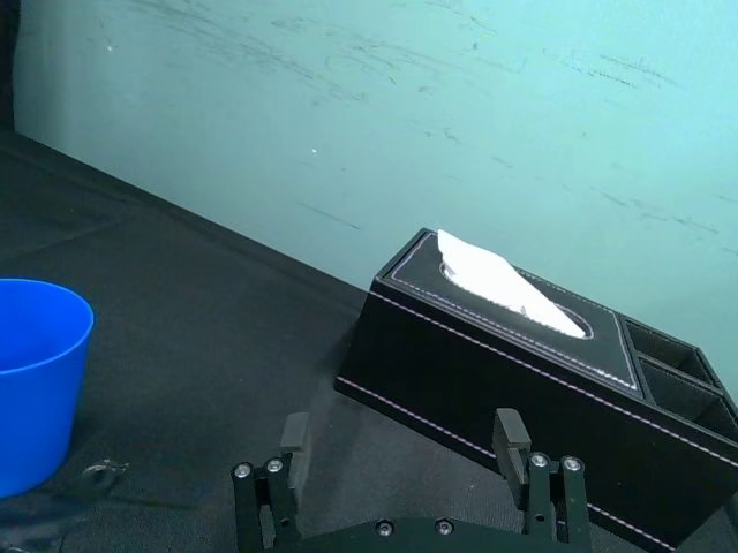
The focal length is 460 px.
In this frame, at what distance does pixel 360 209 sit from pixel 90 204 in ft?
1.209

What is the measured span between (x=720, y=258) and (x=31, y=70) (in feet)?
3.735

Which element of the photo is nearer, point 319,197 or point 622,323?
point 622,323

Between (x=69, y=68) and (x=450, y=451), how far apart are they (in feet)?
2.958

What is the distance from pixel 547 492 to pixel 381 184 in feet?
1.886

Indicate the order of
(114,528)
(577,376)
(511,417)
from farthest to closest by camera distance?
(577,376)
(114,528)
(511,417)

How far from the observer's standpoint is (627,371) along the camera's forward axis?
27.8cm

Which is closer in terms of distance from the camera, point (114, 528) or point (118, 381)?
point (114, 528)

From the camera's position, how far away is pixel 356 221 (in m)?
0.710

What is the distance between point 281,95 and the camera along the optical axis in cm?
67.8

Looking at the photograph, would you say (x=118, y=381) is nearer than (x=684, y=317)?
Yes

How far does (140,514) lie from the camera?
21.0cm

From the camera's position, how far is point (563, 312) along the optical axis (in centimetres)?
32.5

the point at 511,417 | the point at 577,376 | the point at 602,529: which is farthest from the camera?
the point at 602,529

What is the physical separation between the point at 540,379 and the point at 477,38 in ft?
1.556

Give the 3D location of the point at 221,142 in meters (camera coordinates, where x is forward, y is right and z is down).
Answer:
(0.742, -0.248, -0.232)

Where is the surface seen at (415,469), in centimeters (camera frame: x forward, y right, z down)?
(28.6, 2.7, 11.7)

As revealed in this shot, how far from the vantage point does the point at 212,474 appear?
0.239 m

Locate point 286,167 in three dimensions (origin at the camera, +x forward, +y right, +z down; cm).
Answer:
(71.8, -13.8, -18.4)

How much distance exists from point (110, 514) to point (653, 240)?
2.072 feet

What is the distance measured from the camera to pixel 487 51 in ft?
1.864

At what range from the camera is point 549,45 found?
1.788ft

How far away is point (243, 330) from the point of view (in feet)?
1.142
